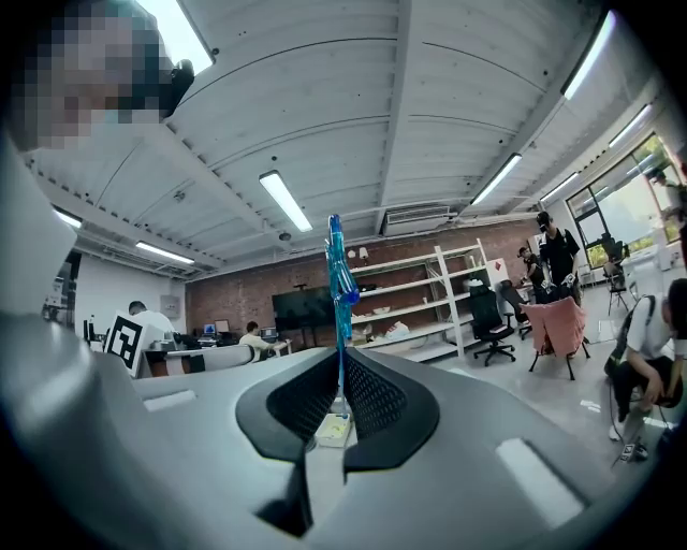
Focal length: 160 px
The surface at 279,226 is at a depth of 2.81 m.
The 3D distance between the surface at 453,190 and the surface at 346,141 comes to 2.27 m.
The surface at 391,240 is farther from the camera than the surface at 346,141 by 2.02 m.
Measured in 3D, the distance from the surface at 330,191 to the surface at 301,347 is 2.89 m.
By my estimate, the surface at 246,139 is 1.14 m from the camera.
Along the camera's viewing axis, the surface at 301,347 is 3.00 m out.
Measured point to point, the surface at 279,226 and the surface at 246,139 are 1.75 m apart.
The surface at 330,191 sits 2.20 m from the camera.
